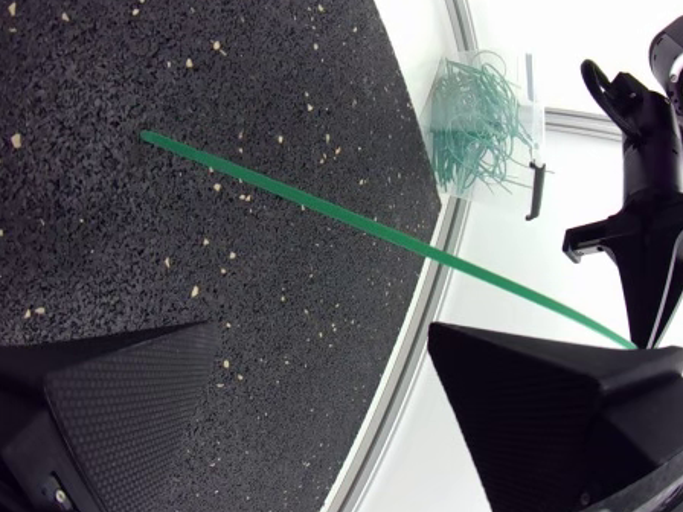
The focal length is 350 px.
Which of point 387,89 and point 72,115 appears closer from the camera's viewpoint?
point 72,115

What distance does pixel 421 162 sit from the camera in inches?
17.76

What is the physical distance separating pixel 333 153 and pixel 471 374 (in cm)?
22.8

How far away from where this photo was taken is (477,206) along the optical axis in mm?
691

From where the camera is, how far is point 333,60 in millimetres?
246

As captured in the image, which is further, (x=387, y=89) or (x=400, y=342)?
(x=400, y=342)

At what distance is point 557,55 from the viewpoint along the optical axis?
0.54 metres

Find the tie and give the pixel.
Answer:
[357,220]

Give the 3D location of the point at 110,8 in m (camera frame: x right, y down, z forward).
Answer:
(-0.102, -0.110, 0.099)

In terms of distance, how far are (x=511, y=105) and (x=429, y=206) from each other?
0.646 ft

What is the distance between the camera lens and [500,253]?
2.045ft

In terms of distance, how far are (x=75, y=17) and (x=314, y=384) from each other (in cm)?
33.1

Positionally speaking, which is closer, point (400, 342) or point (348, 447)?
point (348, 447)

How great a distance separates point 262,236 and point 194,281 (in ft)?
0.19

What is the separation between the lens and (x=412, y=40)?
40.5 cm

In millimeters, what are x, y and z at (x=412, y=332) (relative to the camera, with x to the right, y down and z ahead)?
(121, 132, 573)

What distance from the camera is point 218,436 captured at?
8.38 inches

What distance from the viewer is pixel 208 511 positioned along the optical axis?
21.0 cm
